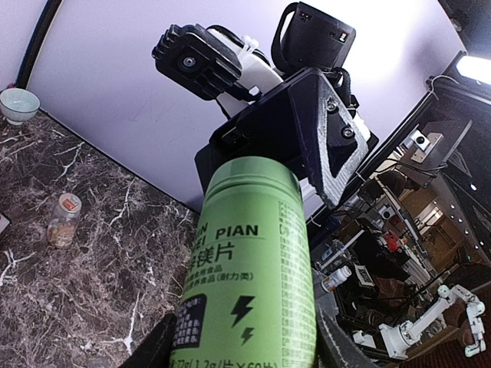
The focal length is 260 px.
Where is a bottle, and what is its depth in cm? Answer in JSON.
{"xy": [246, 314], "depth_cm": 6.5}
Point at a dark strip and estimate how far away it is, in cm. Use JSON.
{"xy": [38, 32], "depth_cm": 49.6}
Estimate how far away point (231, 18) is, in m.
0.544
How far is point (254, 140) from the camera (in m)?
0.188
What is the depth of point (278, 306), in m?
0.068
